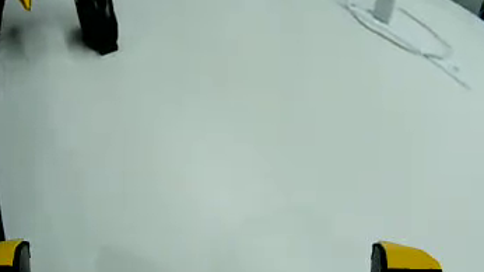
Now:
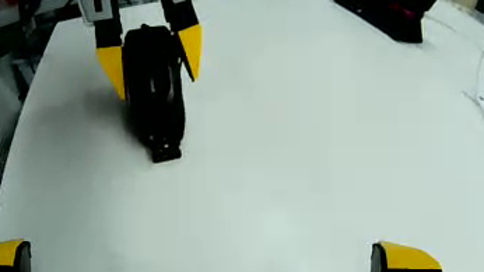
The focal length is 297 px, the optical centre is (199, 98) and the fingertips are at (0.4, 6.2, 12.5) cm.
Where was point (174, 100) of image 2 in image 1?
[109, 15]
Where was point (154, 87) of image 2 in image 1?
[97, 5]
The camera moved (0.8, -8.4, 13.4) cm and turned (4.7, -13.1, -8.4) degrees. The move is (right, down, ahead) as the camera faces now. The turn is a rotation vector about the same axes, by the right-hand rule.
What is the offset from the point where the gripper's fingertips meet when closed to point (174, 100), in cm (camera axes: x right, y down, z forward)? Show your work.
In image 1: (109, 15)
Lens distortion: too large to triangulate
Depth ≈ 23.7 cm
Right of the camera = (x - centre x) * depth / focal length = (174 - 199) * 23.7 / 297 = -2.0 cm
Down from the camera = (y - centre y) * depth / focal length = (100 - 98) * 23.7 / 297 = 0.2 cm
From the fingertips = (right, down, depth) - fingertips = (-2.0, 0.2, 23.7) - (0.4, 6.2, 12.5) = (-2.4, -6.0, 11.2) cm
Between the fingers? no
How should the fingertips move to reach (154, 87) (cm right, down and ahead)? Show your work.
In image 1: (97, 5)
Lens distortion: too large to triangulate
Depth ≈ 23.1 cm
Right of the camera = (x - centre x) * depth / focal length = (154 - 199) * 23.1 / 297 = -3.5 cm
Down from the camera = (y - centre y) * depth / focal length = (87 - 98) * 23.1 / 297 = -0.9 cm
From the fingertips = (right, down, depth) - fingertips = (-3.5, -0.9, 23.1) - (0.4, 6.2, 12.5) = (-3.9, -7.1, 10.6) cm
Between the fingers? no
